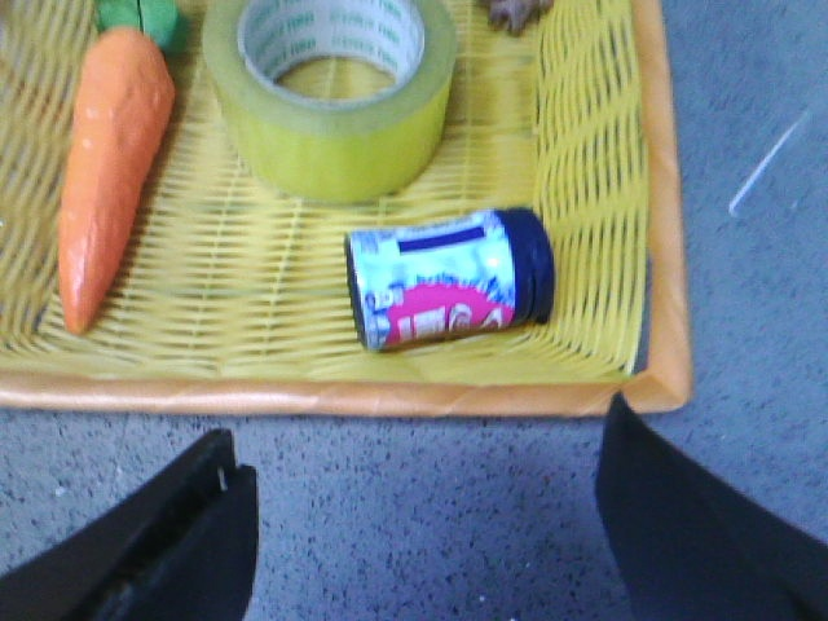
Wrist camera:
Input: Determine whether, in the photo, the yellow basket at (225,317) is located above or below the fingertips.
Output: Above.
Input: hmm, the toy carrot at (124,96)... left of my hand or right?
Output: Left.
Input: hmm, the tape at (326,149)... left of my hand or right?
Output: Left.
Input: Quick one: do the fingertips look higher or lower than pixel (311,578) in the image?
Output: Higher.
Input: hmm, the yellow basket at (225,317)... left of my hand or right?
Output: Left.
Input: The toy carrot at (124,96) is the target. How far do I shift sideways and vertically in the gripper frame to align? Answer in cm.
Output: 13.2 cm left, 5.4 cm up.
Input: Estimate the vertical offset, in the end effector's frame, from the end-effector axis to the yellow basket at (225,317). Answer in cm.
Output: 3.6 cm down.
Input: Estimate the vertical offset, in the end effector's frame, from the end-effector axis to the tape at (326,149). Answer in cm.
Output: 3.5 cm up.
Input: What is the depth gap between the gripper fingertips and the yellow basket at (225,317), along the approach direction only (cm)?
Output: 15.8 cm.
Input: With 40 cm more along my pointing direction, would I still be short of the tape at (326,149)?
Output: No.
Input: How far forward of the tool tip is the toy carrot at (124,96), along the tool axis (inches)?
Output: 7.9 in.
